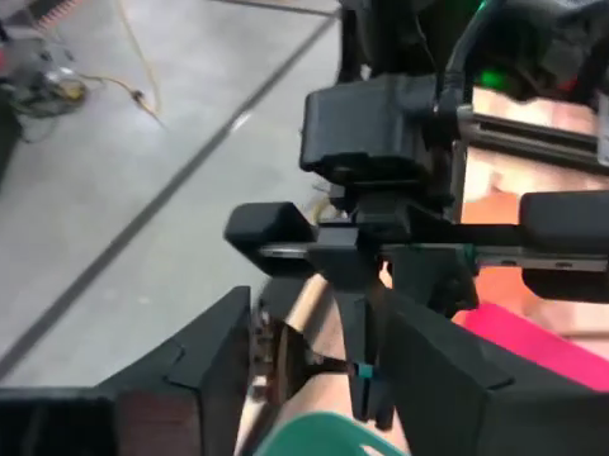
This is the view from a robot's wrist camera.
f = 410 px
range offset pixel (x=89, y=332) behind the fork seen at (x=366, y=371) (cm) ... 127
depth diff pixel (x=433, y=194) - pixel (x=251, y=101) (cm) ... -215
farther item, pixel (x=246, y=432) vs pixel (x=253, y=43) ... pixel (x=253, y=43)
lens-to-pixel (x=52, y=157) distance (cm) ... 213
